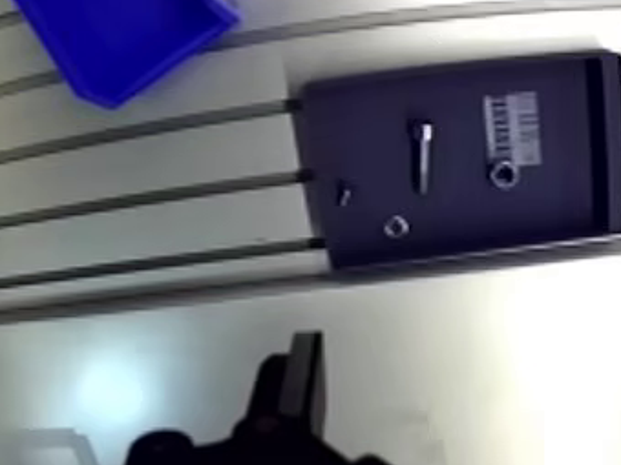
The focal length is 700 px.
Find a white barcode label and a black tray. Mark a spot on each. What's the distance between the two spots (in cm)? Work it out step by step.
White barcode label: at (514, 121), depth ≈ 45.7 cm
Black tray: at (610, 134), depth ≈ 43.9 cm
Difference across the image ≈ 6.3 cm
Depth difference = 45.7 − 43.9 = 1.8 cm
Distance = √(difference across the image² + depth difference²) = √(6.3² + 1.8²) = 6.6 cm
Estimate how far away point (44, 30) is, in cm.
36.8
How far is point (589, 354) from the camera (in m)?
0.521
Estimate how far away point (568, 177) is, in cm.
47.2
